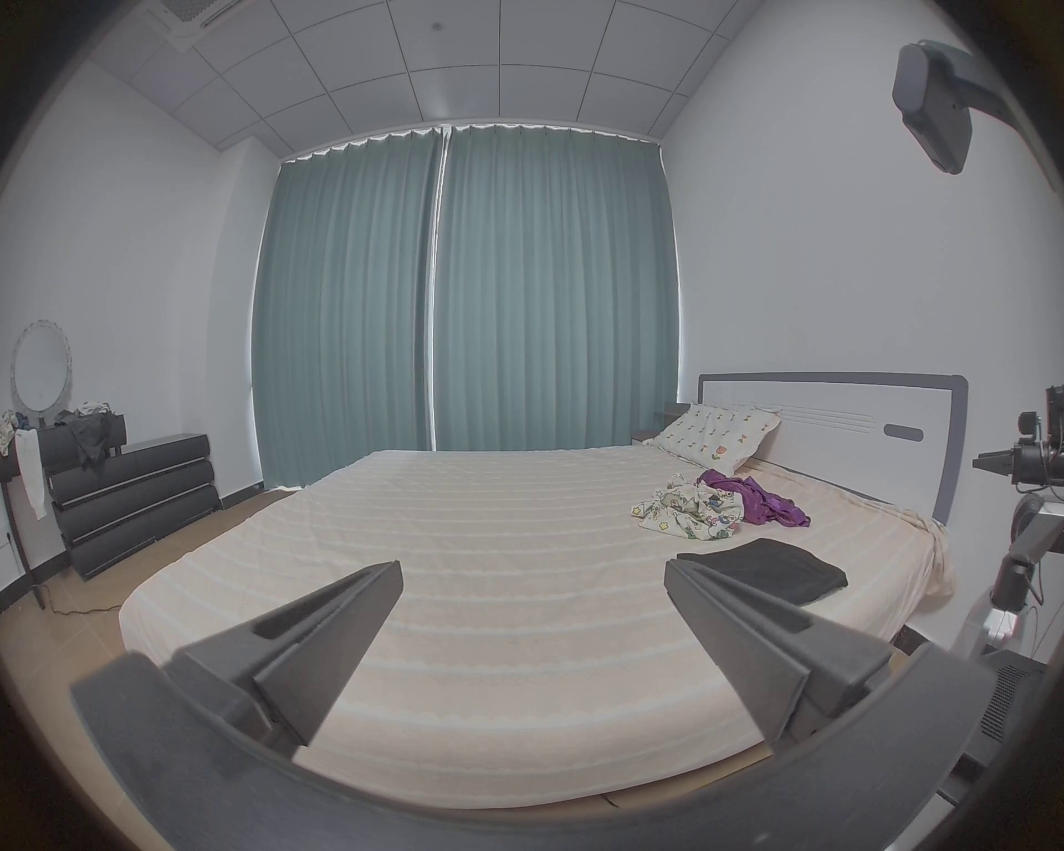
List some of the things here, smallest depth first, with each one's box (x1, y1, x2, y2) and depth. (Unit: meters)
purple cloth: [698, 469, 810, 527]; 0.655 m
white patterned cloth: [631, 474, 744, 540]; 0.690 m
white patterned pillow: [646, 404, 780, 476]; 1.195 m
green curtain: [252, 131, 442, 486]; 1.792 m
green curtain: [432, 126, 678, 450]; 1.882 m

